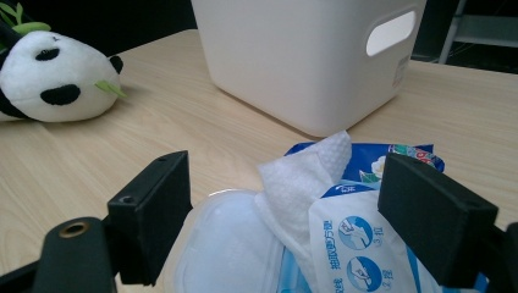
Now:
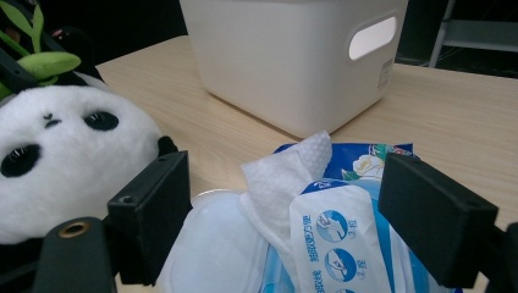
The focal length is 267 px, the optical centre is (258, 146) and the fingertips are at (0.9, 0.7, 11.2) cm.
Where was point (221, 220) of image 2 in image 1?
[235, 221]
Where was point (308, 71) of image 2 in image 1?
[323, 67]
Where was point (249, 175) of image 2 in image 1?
[266, 176]
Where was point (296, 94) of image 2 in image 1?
[310, 91]
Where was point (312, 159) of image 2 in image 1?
[331, 160]
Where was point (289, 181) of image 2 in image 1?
[308, 183]
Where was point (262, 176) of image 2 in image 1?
[279, 177]
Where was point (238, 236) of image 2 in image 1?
[253, 238]
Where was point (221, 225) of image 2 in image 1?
[235, 226]
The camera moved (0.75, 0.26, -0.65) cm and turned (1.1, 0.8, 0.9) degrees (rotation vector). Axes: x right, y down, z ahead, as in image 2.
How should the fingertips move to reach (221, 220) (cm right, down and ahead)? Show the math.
In image 1: (235, 221)
Lens distortion: small
With the camera's turn undone = (235, 221) rotated by (-1.1, -0.8, -0.9) degrees = (232, 227)
Shift in x = 232 − 221 = 11 px
Pixels from centre = 232 − 258 = -26 px
Depth = (focal length × move right − pixels from centre × move ahead) ÷ shift = (267 × 0.75 − (-26) × (-0.65)) ÷ 11 = (200.25 − 16.9) ÷ 11 = 183.35 ÷ 11 = 16.7 cm
Right of the camera = (x − centre x) × depth ÷ focal length = (221 − 258) × 16.7 ÷ 267 = -2.3 cm
Down from the camera = (y − centre y) × depth ÷ focal length = (220 − 146) × 16.7 ÷ 267 = 4.6 cm
Offset = (right, down, depth) − fingertips = (-2.3, 4.6, 16.7) − (0.9, 0.7, 11.2) = (-3.2, 3.9, 5.5) cm
Between the fingers? no
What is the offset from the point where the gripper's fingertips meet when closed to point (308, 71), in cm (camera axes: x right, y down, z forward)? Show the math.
In image 1: (323, 67)
Lens distortion: small
With the camera's turn undone = (323, 67) rotated by (-1.1, -0.8, -0.9) degrees = (318, 72)
Shift in x = 318 − 308 = 10 px
Pixels from centre = 318 − 258 = 60 px
Depth = (focal length × move right − pixels from centre × move ahead) ÷ shift = (267 × 0.75 − 60 × (-0.65)) ÷ 10 = (200.25 − (-39)) ÷ 10 = 239.25 ÷ 10 = 23.9 cm
Right of the camera = (x − centre x) × depth ÷ focal length = (308 − 258) × 23.9 ÷ 267 = 4.5 cm
Down from the camera = (y − centre y) × depth ÷ focal length = (71 − 146) × 23.9 ÷ 267 = -6.7 cm
Offset = (right, down, depth) − fingertips = (4.5, -6.7, 23.9) − (0.9, 0.7, 11.2) = (3.6, -7.4, 12.7) cm
Between the fingers? no
